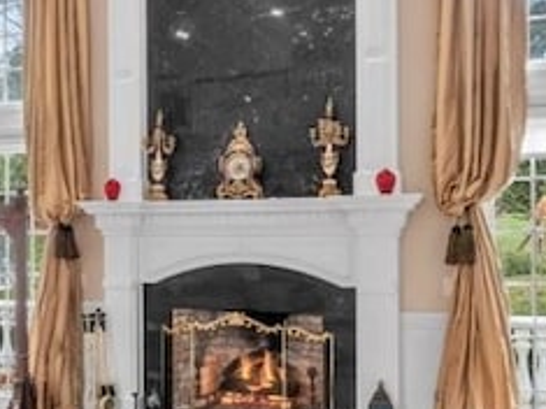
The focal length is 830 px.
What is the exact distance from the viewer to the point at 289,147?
5538mm

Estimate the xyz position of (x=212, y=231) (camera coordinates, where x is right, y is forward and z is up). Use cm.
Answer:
(-41, 556, -18)

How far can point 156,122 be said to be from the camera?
18.8ft

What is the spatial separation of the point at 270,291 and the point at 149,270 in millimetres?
845

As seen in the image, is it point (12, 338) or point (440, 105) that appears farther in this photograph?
point (12, 338)

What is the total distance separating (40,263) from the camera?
6.01 m

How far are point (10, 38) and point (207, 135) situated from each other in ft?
6.43

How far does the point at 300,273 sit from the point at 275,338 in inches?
18.5

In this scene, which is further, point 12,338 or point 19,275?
point 12,338

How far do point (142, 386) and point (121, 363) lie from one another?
214 mm

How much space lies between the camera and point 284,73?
556 centimetres

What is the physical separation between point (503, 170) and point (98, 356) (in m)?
2.85

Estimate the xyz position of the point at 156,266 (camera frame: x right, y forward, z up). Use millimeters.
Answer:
(-802, 5655, -424)

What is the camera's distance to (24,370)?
5159mm

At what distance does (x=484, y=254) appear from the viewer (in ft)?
17.0

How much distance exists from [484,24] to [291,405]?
2593 mm

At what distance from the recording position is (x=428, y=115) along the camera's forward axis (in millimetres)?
5386

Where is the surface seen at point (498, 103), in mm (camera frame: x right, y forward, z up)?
(1259, 5202, 578)

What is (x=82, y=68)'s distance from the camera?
5.87m

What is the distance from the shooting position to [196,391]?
220 inches
